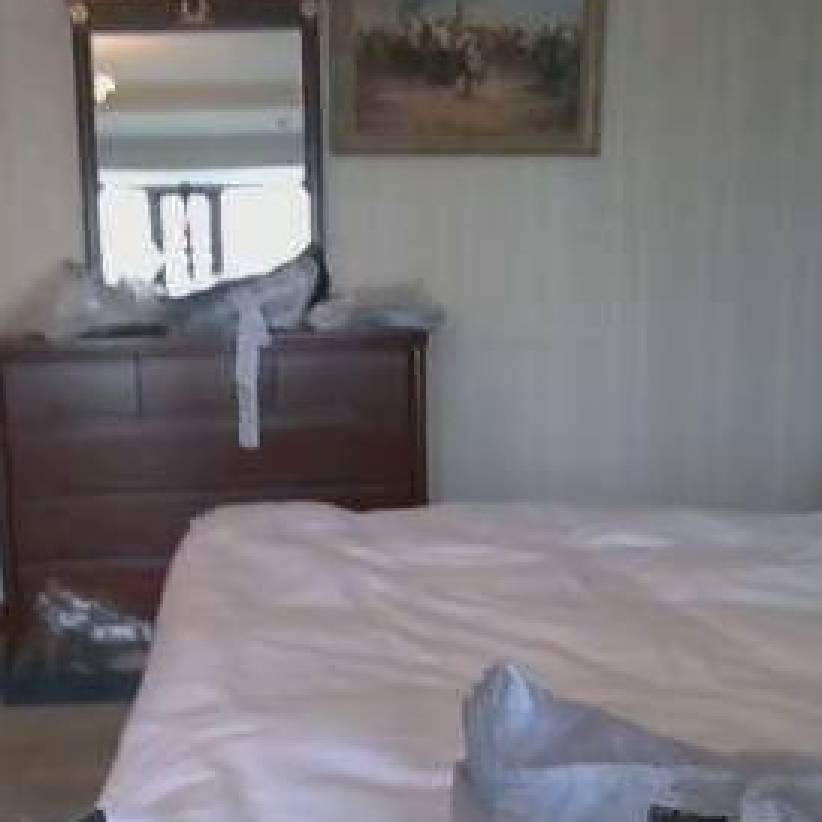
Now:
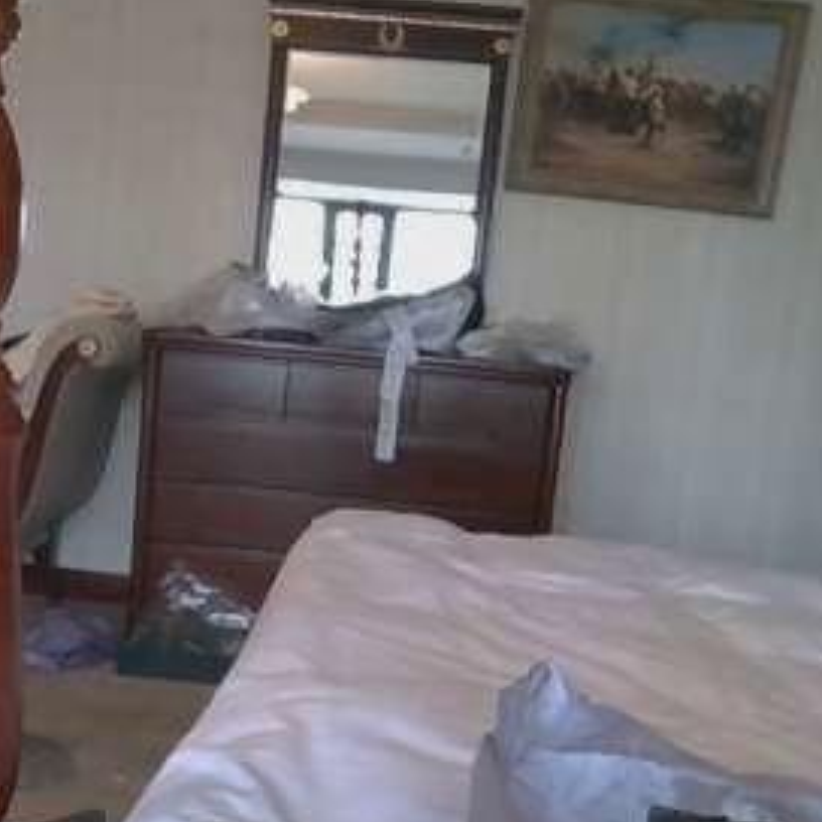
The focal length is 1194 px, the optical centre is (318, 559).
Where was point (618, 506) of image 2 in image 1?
[488, 460]
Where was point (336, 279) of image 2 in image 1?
[172, 268]
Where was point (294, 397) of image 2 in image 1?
[147, 394]
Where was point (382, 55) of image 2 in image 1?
[188, 30]
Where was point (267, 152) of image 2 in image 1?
[83, 145]
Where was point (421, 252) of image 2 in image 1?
[253, 230]
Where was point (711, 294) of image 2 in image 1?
[550, 237]
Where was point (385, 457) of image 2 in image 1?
[250, 444]
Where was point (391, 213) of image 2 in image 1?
[217, 193]
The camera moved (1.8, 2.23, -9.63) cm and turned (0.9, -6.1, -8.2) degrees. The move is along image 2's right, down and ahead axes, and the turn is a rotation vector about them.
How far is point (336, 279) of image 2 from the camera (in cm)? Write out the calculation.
Match in image 1: (172, 268)
Lens distortion: small
Without the rotation = (172, 268) rotated by (-0.9, 6.1, 8.2) degrees = (341, 281)
Shift in x = 341 - 336 = 5 px, too small to triangulate
Depth by eye ~ 367.4 cm
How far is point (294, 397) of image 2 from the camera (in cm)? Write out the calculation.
Match in image 1: (147, 394)
Lens distortion: small
Without the rotation = (147, 394) rotated by (-0.9, 6.1, 8.2) degrees = (299, 401)
Shift in x = 299 - 294 = 5 px, too small to triangulate
Depth by eye ~ 329.1 cm
